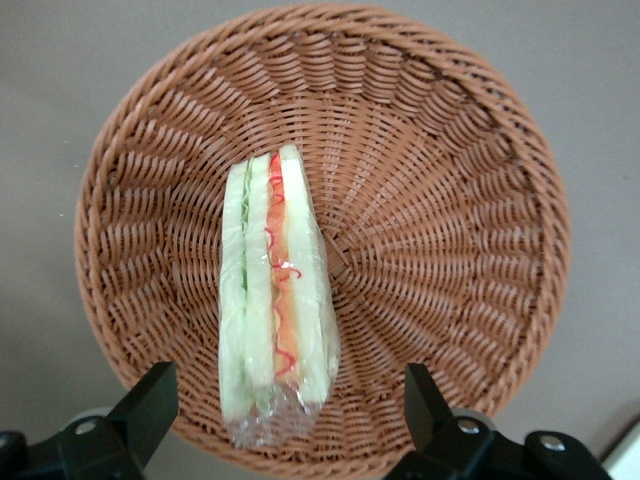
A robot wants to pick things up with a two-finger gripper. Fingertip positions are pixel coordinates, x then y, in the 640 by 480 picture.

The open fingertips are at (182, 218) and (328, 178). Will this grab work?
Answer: No

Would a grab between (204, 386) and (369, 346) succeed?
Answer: Yes

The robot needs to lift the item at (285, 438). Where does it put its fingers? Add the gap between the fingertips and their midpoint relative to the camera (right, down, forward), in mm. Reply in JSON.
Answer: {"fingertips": [[207, 322], [338, 302]], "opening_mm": 67, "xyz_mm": [-25, 33, 193]}

